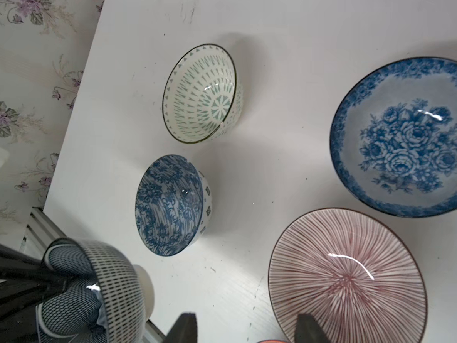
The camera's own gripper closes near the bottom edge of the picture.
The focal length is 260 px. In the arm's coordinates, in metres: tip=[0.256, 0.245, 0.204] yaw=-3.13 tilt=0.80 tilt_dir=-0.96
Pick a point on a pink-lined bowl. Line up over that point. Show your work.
Pink-lined bowl: pixel (344, 273)
Where the gripper would land: (333, 268)
Offset right in the image ≈ 0.010 m
Offset up in the image ≈ -0.003 m
Image right, in the arm's axes = (cos(yaw), sin(yaw)) = (cos(-3.13), sin(-3.13)) = (-1.000, -0.012)
Image up, in the arm's axes = (-sin(yaw), cos(yaw)) = (0.012, -1.000)
Move = offset right · image right + offset up · image up = 0.010 · (-1.000, -0.012) + (-0.003) · (0.012, -1.000) = (-0.010, 0.003) m
Target = tip + move = (0.256, 0.245) + (-0.010, 0.003) = (0.246, 0.248) m
Distance to move = √((-0.010)² + 0.003²) = 0.010 m
Lined up already (within 0.02 m)? 0.010 < 0.02, so yes
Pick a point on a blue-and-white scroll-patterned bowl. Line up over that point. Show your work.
Blue-and-white scroll-patterned bowl: pixel (421, 132)
Where the gripper would land: (333, 268)
Offset right in the image ≈ 0.079 m
Offset up in the image ≈ 0.114 m
Image right, in the arm's axes = (cos(yaw), sin(yaw)) = (cos(-3.13), sin(-3.13)) = (-1.000, -0.012)
Image up, in the arm's axes = (-sin(yaw), cos(yaw)) = (0.012, -1.000)
Move = offset right · image right + offset up · image up = 0.079 · (-1.000, -0.012) + 0.114 · (0.012, -1.000) = (-0.078, -0.115) m
Target = tip + move = (0.256, 0.245) + (-0.078, -0.115) = (0.178, 0.130) m
Distance to move = √((-0.078)² + (-0.115)²) = 0.139 m
Lined up already (within 0.02 m)? 0.139 ≥ 0.02, so no
